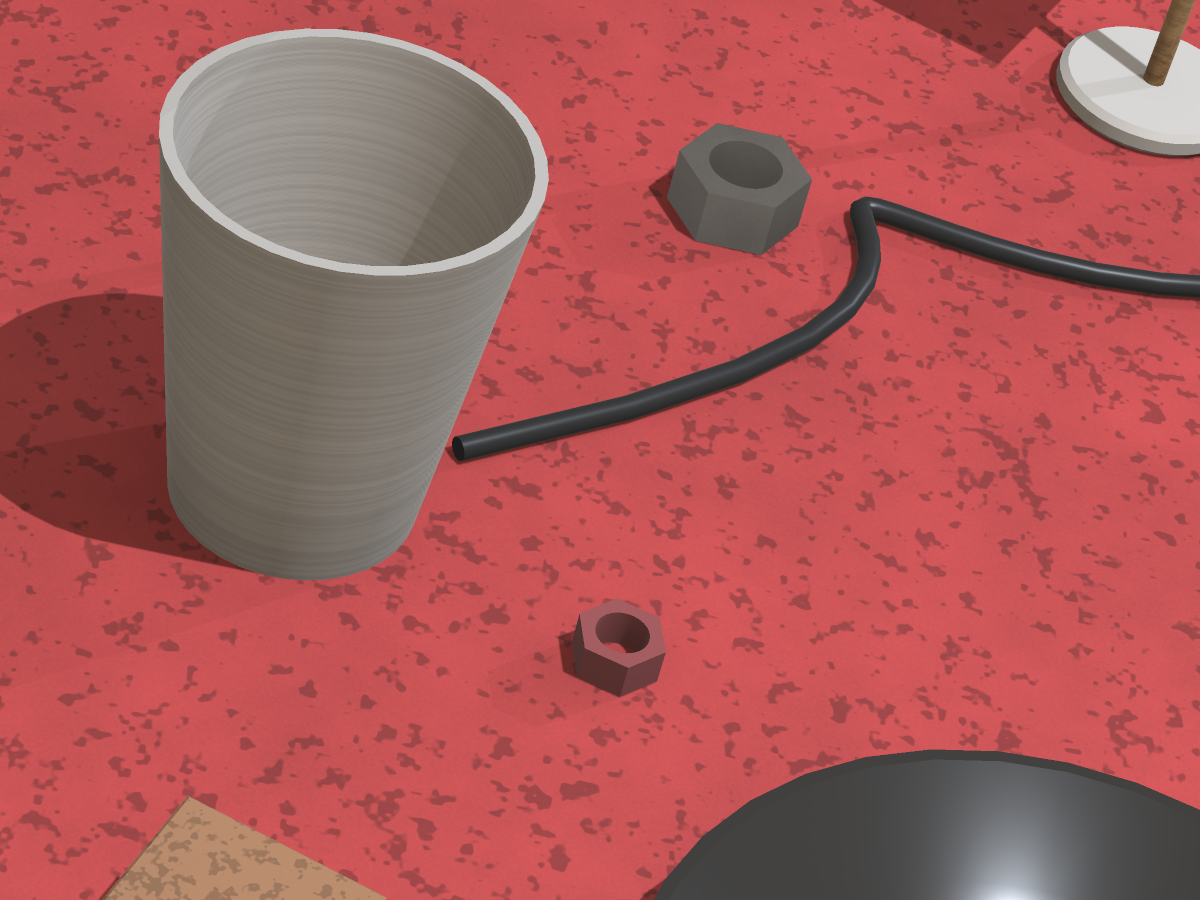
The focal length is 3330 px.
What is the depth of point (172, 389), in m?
0.762
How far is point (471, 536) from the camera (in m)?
0.803
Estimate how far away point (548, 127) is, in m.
0.928
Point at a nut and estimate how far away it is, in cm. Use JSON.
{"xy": [624, 632], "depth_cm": 78.3}
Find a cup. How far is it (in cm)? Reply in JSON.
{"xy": [316, 346], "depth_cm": 71.9}
